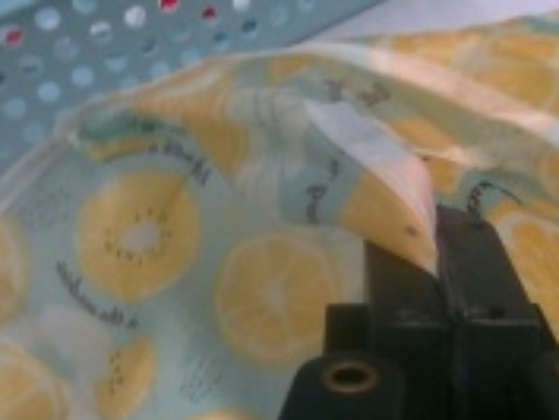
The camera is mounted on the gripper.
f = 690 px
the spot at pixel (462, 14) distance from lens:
32.9 cm
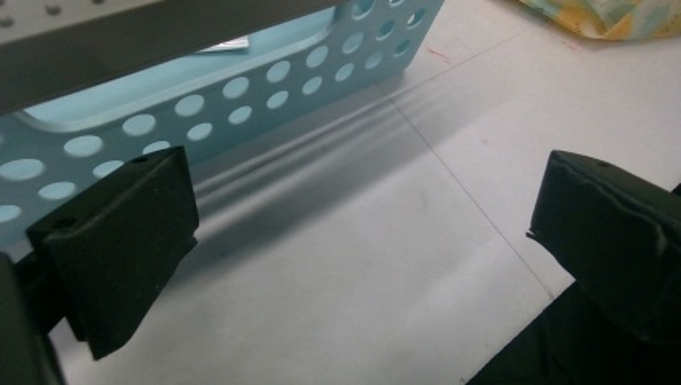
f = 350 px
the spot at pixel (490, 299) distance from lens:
13.3 cm
